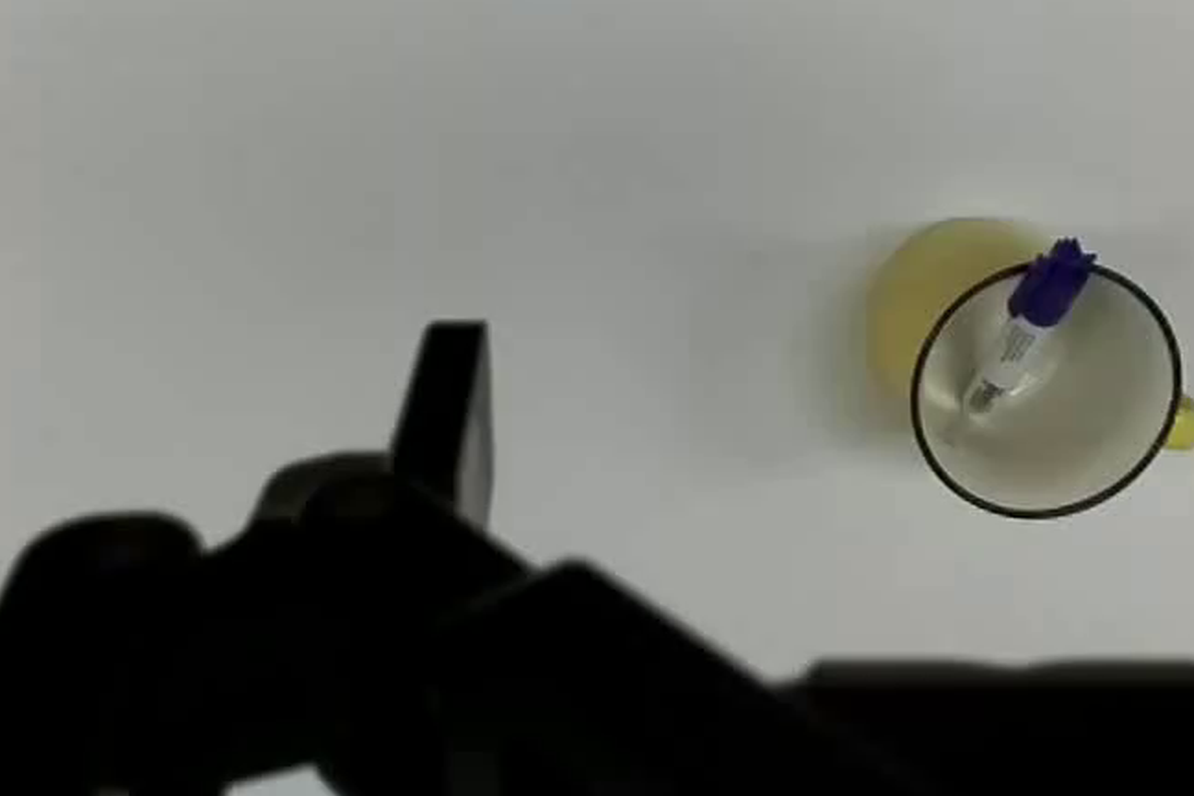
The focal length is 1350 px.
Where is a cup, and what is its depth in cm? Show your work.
Pixel: (1038, 452)
Edge pixels: (945, 222), (1107, 496)
Size in pixels = √((1107 - 945)² + (496 - 222)²) = 318 px
Actual size ≈ 11.8 cm
Distance = focal length · actual size / size in pixels = 1350 · 11.8 / 318 = 50.1 cm
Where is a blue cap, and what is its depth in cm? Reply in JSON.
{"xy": [1054, 277], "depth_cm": 44.2}
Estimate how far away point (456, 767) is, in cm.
9.7
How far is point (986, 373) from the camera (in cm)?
52.1
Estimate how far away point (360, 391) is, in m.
0.551
